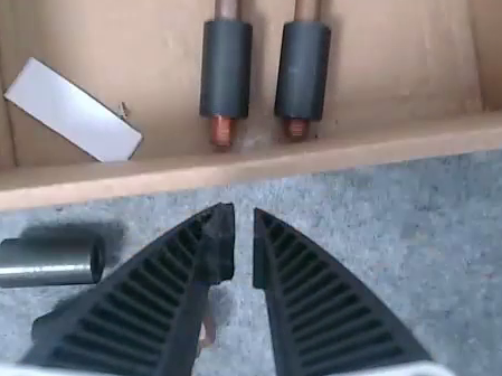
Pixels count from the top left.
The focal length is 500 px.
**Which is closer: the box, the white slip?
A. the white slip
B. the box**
B.

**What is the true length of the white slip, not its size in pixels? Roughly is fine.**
5 centimeters

